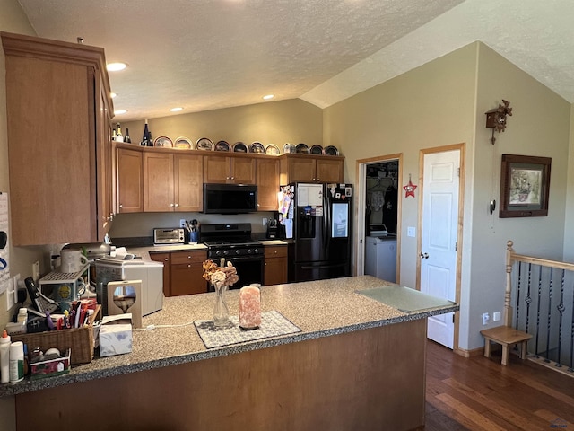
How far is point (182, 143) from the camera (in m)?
4.887
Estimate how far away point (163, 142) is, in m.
4.793
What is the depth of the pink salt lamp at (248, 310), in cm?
175.7
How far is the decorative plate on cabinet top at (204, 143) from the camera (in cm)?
502.7
